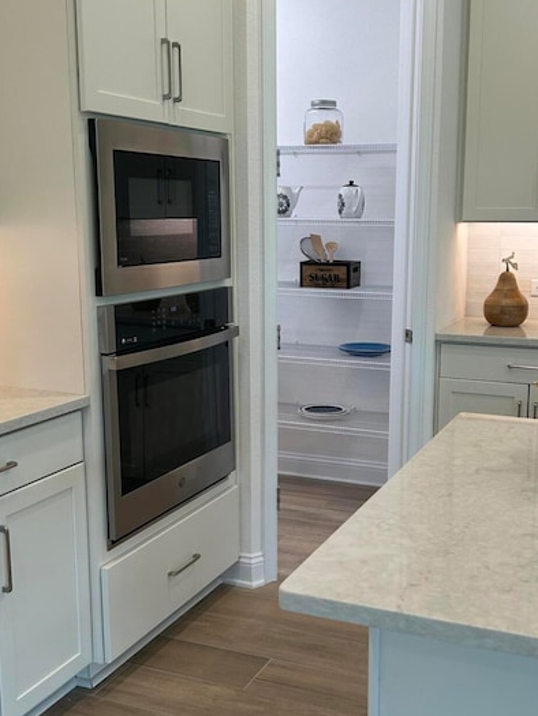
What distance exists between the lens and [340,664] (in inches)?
107

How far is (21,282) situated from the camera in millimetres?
2493

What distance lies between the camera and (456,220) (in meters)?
3.71

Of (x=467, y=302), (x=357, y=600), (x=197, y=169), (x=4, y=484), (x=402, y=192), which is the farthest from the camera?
(x=467, y=302)

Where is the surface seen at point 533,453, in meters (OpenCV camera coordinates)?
(0.55, 0.20, 1.75)

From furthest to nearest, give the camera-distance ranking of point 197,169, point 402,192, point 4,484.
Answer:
point 402,192 → point 197,169 → point 4,484

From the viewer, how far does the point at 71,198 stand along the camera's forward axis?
236 cm

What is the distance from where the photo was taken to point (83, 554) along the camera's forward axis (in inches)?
98.5

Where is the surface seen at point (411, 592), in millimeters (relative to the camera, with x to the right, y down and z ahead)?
(184, 303, 1104)

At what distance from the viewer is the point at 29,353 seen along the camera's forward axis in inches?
99.1

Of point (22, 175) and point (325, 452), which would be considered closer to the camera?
point (22, 175)

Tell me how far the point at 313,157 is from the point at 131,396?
244 centimetres

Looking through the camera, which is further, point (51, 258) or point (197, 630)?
point (197, 630)

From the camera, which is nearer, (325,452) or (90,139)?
(90,139)

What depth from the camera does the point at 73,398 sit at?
2.43 meters

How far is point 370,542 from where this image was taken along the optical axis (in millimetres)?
1283

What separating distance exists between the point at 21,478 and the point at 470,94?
2.45 metres

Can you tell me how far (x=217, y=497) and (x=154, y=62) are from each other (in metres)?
1.48

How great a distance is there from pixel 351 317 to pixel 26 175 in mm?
2522

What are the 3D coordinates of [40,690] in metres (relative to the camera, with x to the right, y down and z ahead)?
(-0.61, 0.90, 2.38)

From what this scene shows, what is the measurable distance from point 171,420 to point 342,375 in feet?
6.83

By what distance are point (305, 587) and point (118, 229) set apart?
5.11ft

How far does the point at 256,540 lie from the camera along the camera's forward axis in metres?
3.28
